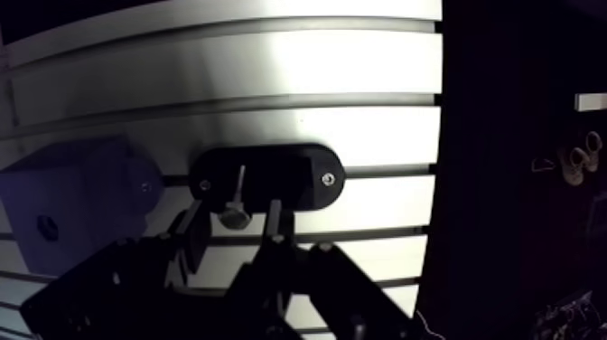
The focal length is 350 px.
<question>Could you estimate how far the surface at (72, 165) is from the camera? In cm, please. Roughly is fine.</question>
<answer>16 cm.</answer>
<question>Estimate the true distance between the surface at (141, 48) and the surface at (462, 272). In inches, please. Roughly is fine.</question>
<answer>64 in.</answer>
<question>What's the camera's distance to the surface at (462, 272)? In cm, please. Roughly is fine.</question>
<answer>147 cm.</answer>
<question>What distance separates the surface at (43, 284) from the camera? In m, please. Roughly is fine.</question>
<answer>0.27 m.</answer>
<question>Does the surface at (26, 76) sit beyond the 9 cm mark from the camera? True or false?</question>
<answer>True.</answer>
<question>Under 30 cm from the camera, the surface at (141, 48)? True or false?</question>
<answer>True.</answer>
